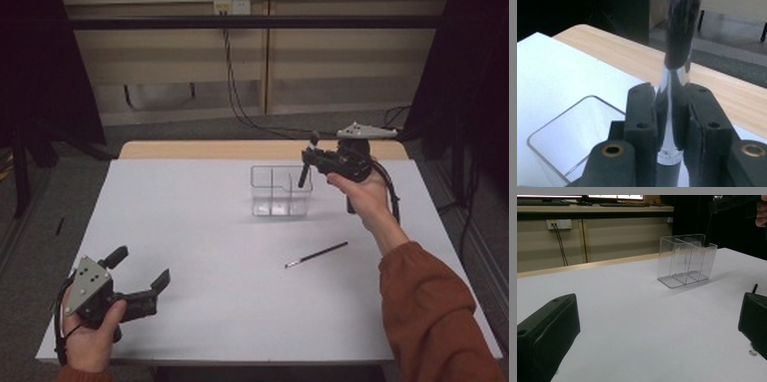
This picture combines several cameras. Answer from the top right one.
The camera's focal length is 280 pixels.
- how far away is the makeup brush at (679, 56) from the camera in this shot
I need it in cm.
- 7.9cm
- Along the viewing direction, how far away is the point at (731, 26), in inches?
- 73.0in
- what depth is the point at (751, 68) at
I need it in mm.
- 1496mm
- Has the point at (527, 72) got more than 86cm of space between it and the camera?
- No
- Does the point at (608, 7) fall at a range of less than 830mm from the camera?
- No
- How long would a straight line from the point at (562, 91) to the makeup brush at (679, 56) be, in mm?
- 336mm
